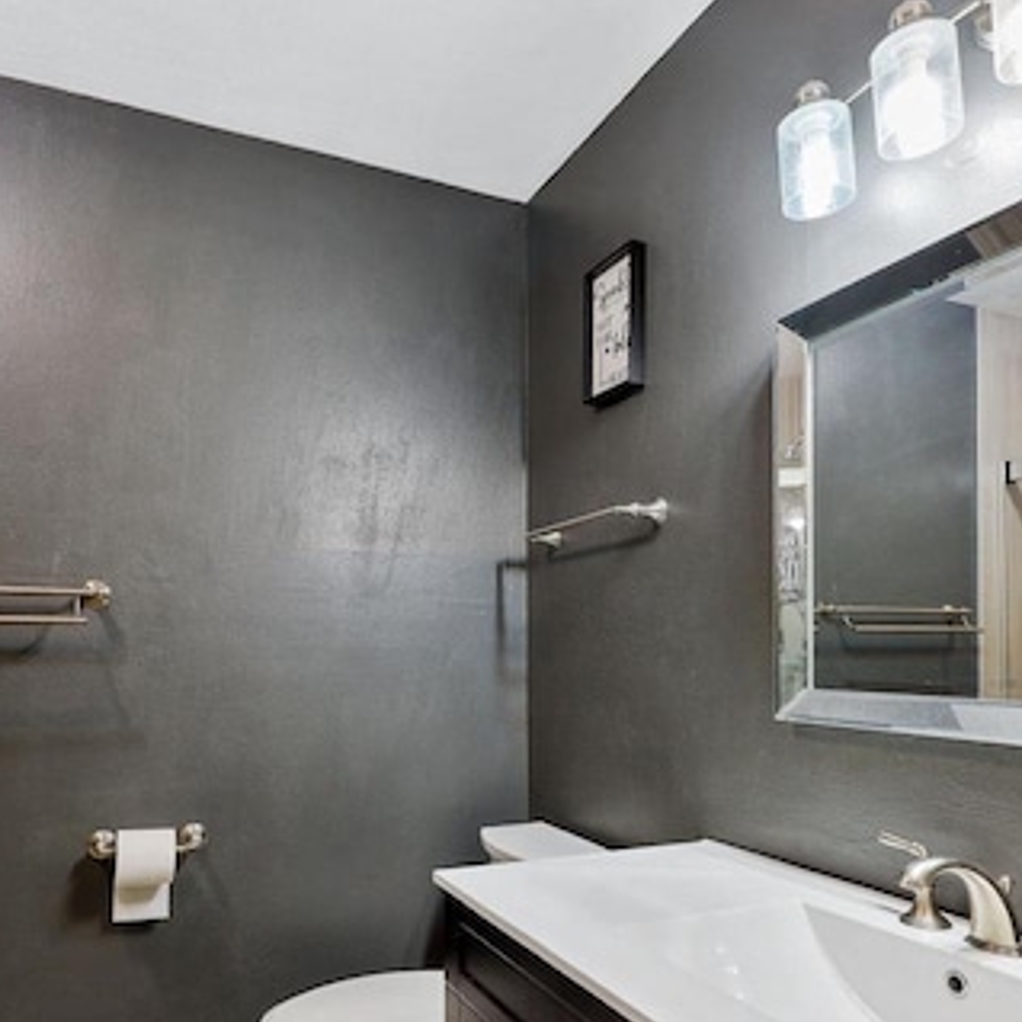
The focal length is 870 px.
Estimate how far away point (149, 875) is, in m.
1.860
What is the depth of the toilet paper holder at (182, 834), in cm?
189.5
